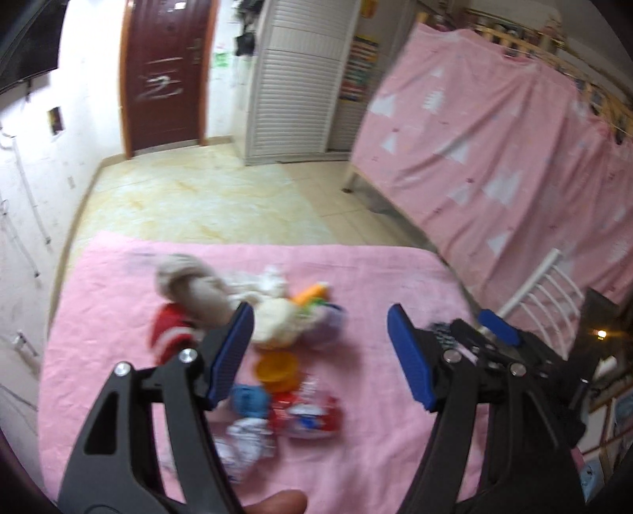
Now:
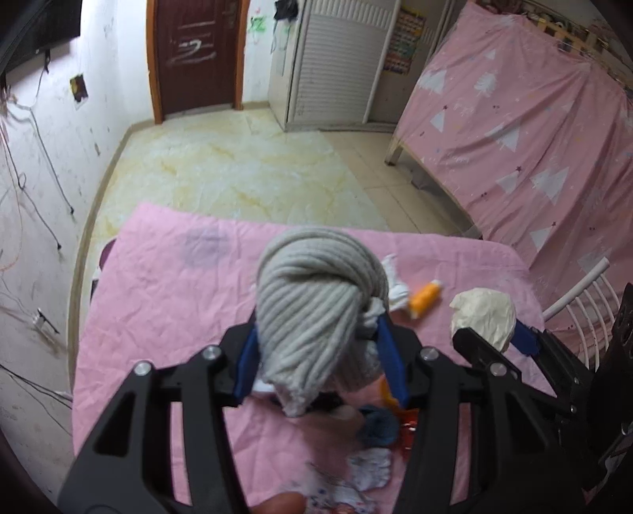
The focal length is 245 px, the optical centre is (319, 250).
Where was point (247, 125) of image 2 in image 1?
[210, 160]
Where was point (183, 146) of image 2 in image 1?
[151, 181]
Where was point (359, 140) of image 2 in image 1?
[317, 170]
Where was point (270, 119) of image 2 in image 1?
[231, 153]
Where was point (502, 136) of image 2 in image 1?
[451, 150]
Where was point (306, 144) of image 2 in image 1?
[266, 177]
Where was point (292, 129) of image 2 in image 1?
[252, 163]
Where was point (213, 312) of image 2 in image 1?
[140, 306]
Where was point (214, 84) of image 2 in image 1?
[180, 120]
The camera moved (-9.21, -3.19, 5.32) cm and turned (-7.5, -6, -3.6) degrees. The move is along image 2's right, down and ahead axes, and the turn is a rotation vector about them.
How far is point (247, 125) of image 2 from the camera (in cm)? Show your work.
Match in image 1: (210, 160)
Lens distortion: too large to triangulate
Estimated depth ≈ 186.3 cm
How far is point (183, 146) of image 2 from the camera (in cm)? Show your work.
Match in image 1: (151, 181)
Lens distortion: too large to triangulate
Estimated depth ≈ 156.8 cm
